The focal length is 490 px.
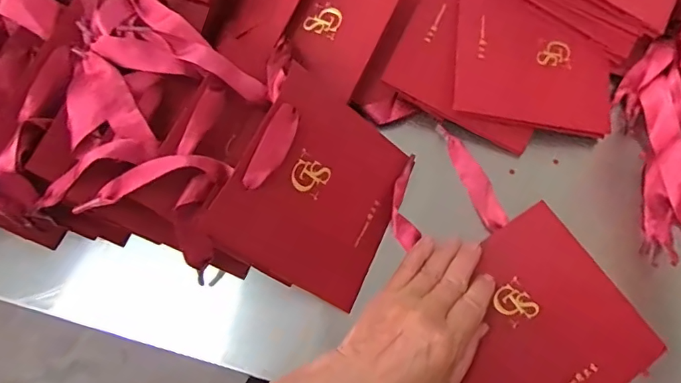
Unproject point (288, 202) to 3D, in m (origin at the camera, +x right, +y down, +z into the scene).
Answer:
(-0.036, 0.008, 0.342)

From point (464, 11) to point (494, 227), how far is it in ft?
0.634

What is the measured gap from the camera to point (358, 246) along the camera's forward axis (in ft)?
1.254

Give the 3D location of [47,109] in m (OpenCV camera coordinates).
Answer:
(-0.203, -0.057, 0.338)

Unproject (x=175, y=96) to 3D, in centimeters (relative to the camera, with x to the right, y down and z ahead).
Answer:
(-11.7, -6.8, 34.6)

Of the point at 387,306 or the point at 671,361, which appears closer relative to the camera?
the point at 387,306

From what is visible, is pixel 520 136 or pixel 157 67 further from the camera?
pixel 520 136

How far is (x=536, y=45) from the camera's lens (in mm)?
433

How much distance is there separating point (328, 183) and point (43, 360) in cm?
115.6

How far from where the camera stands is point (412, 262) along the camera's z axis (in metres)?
0.367

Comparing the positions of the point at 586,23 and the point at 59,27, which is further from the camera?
the point at 586,23

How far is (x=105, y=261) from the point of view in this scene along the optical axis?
1044 millimetres

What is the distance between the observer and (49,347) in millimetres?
1170

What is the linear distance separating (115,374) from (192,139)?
1081mm

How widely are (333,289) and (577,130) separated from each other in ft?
0.823

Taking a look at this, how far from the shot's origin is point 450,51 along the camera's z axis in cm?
42.6

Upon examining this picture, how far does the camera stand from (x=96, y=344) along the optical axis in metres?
1.180

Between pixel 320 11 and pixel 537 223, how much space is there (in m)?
0.254

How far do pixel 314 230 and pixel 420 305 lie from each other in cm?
9.3

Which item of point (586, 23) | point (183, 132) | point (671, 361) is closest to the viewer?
point (183, 132)

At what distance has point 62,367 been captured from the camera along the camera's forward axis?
46.56 inches

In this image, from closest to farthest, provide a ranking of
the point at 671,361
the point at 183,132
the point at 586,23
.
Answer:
the point at 183,132, the point at 586,23, the point at 671,361

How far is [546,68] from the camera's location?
1.397 ft
